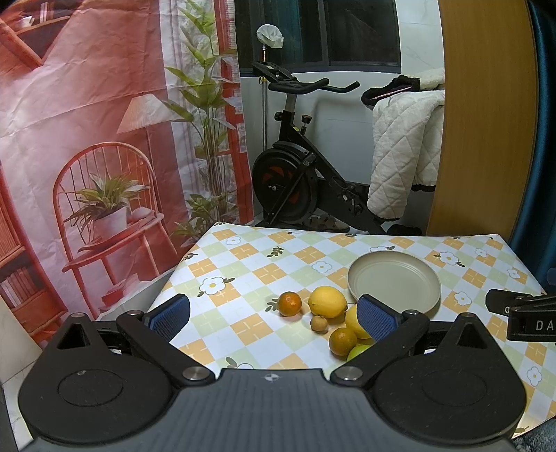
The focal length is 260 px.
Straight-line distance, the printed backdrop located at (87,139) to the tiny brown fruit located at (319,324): 33.4 in.
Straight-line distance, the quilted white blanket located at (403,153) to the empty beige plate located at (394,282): 22.2 in.
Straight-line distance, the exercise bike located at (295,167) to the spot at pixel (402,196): 25.1 in.
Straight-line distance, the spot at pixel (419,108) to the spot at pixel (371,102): 12.3 in.
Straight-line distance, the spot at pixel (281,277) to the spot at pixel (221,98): 34.2 in.
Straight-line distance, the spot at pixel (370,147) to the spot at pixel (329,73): 19.9 in.
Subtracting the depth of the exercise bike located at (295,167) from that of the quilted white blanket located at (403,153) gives -21.7 in.
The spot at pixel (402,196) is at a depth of 35.7 in.
